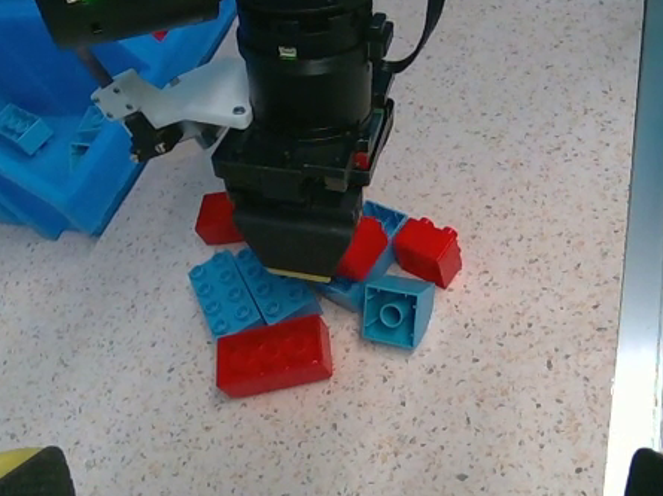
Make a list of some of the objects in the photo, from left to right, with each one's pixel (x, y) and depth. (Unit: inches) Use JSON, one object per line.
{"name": "blue toy brick", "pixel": [93, 121], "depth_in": 20.1}
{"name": "blue toy brick", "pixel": [224, 298], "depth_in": 14.3}
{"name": "red toy brick", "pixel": [294, 352], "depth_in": 12.7}
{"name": "blue toy brick", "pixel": [397, 310], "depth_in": 12.8}
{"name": "red toy brick", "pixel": [428, 252], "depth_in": 12.7}

